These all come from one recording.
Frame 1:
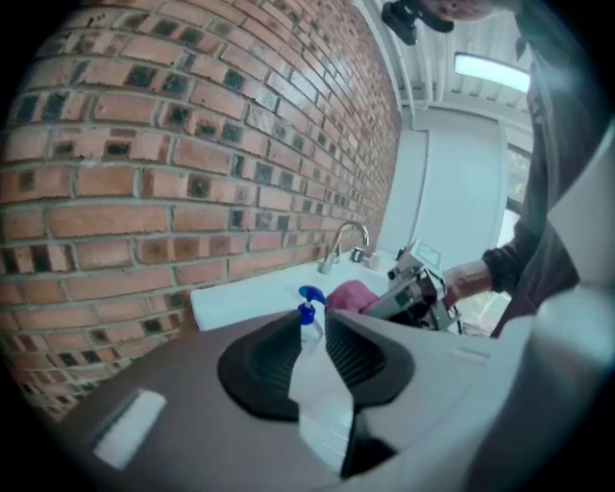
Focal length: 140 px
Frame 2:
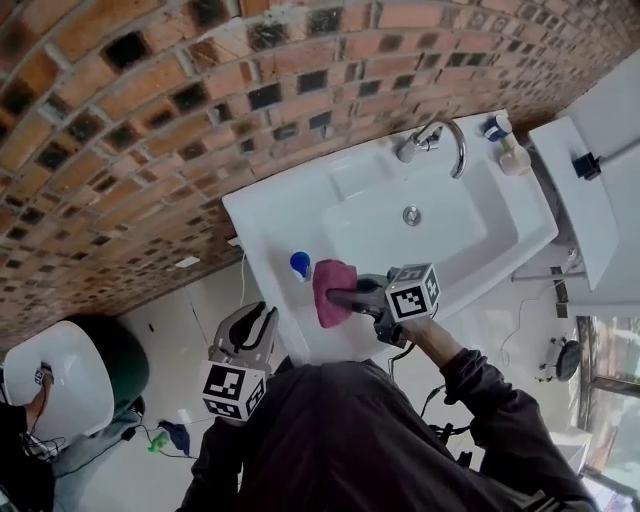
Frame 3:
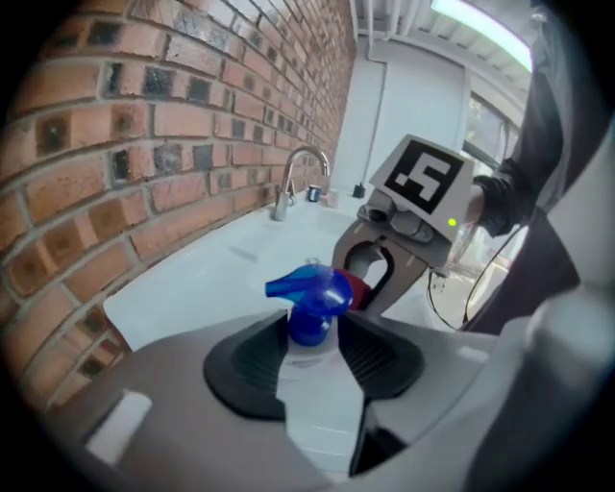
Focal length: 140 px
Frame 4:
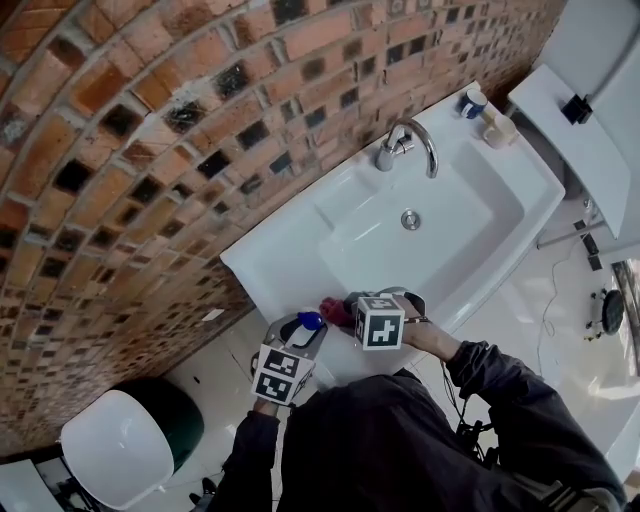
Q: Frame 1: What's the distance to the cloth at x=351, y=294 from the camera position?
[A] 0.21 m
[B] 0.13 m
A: A
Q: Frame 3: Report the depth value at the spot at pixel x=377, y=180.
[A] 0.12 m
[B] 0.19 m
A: A
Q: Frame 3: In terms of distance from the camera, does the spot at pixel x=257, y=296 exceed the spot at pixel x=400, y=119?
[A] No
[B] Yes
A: A
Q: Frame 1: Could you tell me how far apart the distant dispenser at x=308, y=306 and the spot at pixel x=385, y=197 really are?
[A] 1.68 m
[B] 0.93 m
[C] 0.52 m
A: A
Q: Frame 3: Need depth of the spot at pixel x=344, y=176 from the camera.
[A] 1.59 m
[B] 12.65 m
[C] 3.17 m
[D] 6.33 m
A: A
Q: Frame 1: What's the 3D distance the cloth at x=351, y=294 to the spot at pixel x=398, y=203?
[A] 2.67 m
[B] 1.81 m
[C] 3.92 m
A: B
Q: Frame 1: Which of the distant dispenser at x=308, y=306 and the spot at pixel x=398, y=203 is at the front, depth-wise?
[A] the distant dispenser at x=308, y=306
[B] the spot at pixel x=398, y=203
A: A
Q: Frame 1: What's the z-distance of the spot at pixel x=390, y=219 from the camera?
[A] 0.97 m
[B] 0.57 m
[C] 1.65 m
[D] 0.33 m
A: C
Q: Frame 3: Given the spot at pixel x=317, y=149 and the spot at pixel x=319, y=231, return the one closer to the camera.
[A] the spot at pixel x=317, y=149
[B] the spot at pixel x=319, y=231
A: A
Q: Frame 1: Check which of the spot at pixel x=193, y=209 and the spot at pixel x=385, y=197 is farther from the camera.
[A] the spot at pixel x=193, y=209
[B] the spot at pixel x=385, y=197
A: B
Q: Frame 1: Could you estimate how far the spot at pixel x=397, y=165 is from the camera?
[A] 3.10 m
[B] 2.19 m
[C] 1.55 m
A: C
